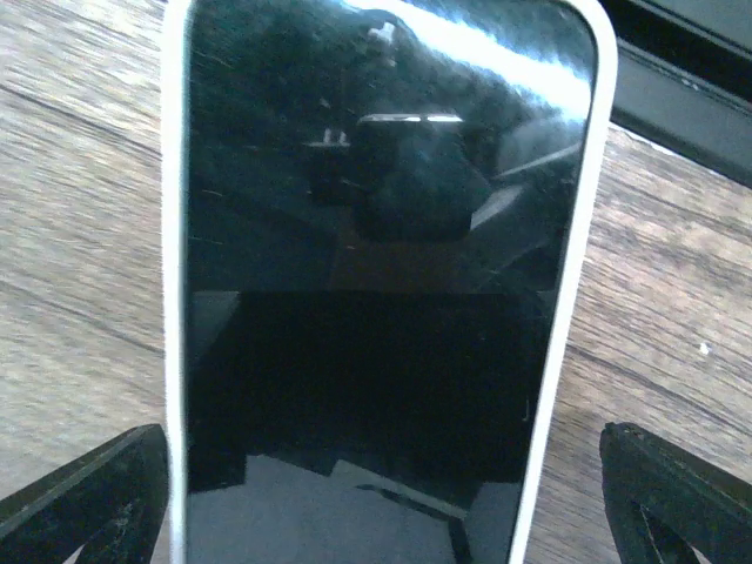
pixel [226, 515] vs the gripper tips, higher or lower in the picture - Lower.
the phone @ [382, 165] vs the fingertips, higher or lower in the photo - Higher.
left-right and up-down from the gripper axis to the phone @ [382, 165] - Left 0 inches, up 2 inches.
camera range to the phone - 3 inches.
